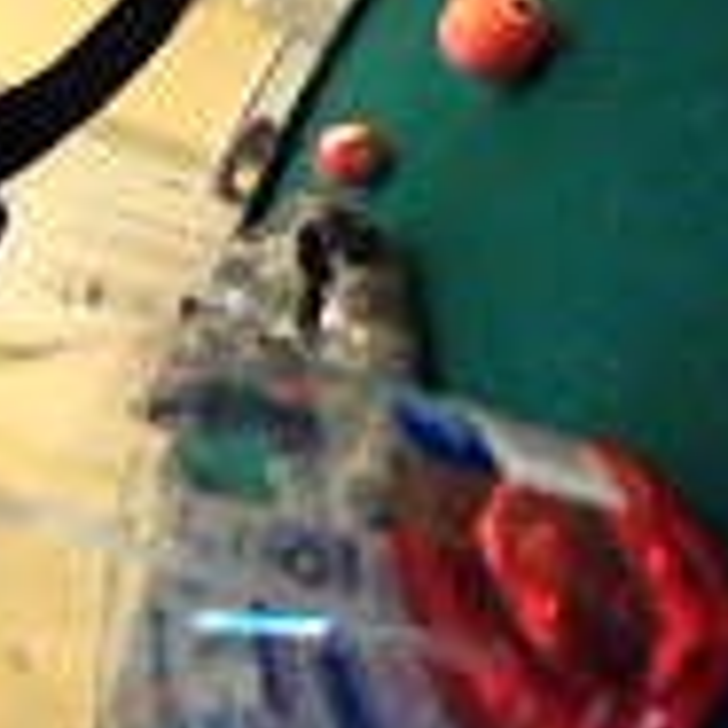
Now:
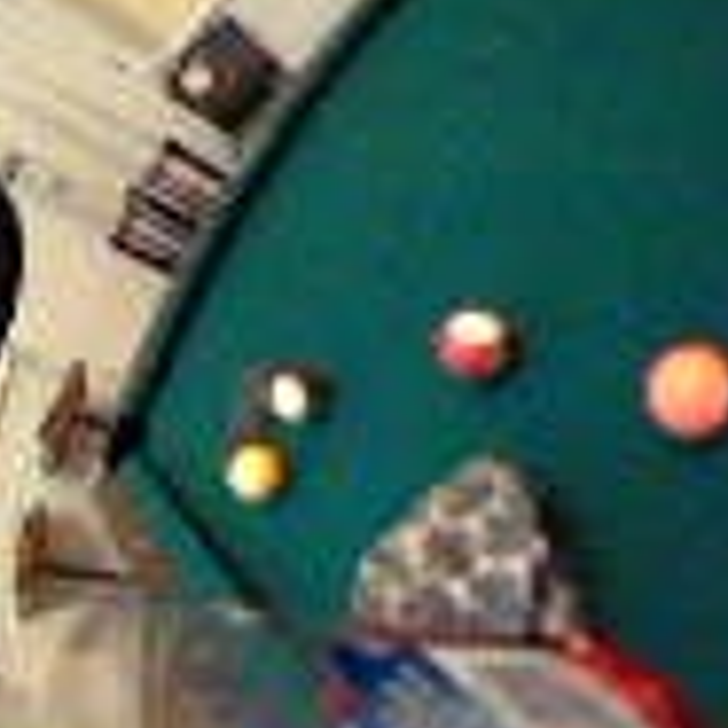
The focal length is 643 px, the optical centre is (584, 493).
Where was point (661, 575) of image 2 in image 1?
[494, 220]
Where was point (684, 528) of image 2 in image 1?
[516, 162]
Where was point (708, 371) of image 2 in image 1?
out of view
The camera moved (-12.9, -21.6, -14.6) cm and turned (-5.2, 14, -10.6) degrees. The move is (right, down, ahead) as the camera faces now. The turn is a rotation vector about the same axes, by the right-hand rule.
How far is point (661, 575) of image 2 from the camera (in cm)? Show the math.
In image 1: (494, 220)
Lens distortion: too large to triangulate
Estimated depth ≈ 40.0 cm
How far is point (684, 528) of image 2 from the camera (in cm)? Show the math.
In image 1: (516, 162)
Lens distortion: too large to triangulate
Estimated depth ≈ 40.1 cm
